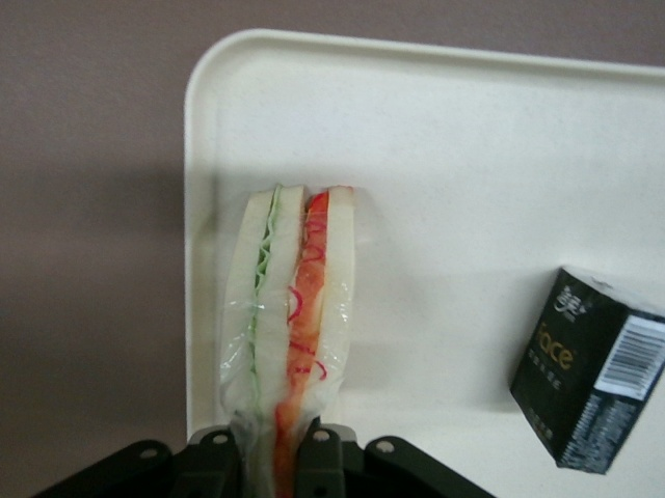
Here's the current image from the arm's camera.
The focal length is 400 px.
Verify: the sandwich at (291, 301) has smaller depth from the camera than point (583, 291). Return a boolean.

True

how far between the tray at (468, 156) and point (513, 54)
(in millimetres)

46 mm

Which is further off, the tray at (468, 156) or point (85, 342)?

Point (85, 342)

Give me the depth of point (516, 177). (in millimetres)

186 mm

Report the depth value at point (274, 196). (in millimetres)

171 mm

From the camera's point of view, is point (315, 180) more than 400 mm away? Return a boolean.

False

